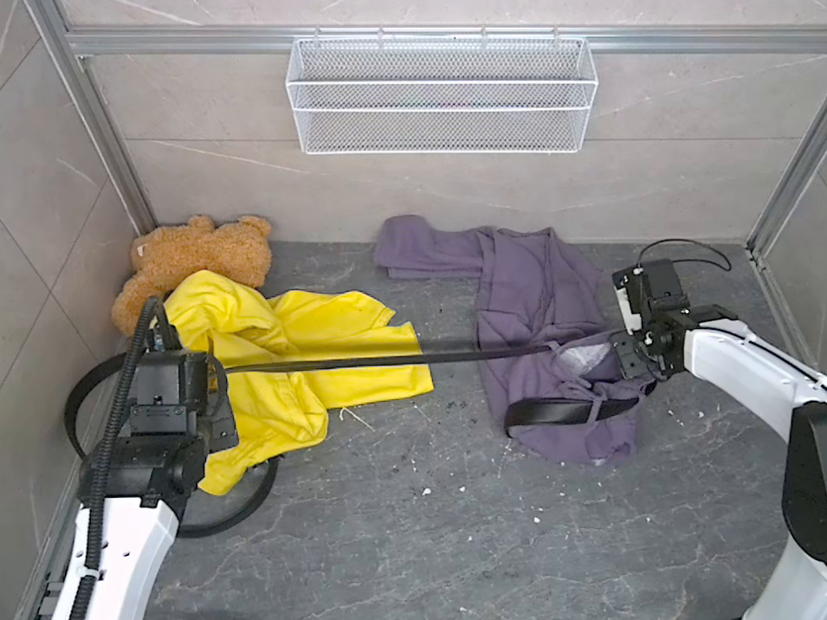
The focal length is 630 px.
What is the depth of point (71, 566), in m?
0.460
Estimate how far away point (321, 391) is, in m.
1.017
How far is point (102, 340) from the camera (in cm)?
109.0
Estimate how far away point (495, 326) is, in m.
1.066
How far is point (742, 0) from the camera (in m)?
0.903
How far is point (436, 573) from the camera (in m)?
0.841
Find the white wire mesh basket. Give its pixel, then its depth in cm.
(362, 107), 95.1 cm
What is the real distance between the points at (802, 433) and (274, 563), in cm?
66.5
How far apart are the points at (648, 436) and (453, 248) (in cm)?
48.5
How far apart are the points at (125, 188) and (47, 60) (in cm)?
25.0
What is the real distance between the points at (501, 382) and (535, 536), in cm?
23.1
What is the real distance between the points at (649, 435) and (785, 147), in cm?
56.3
